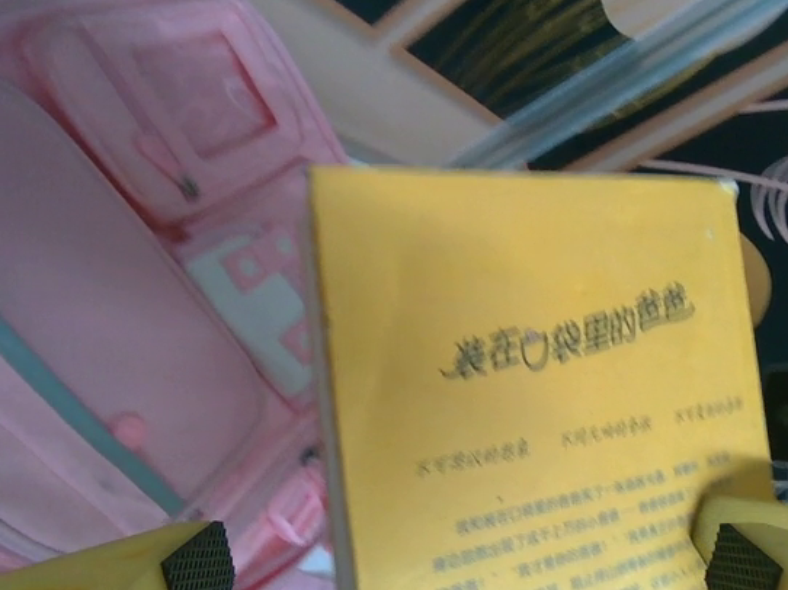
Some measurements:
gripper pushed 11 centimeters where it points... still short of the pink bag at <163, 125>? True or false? true
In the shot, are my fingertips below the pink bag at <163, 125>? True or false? True.
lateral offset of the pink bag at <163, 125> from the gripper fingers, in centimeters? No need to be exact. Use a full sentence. Seen from the wrist camera, the pink bag at <163, 125> is offset from the fingertips by 18 centimeters to the left.
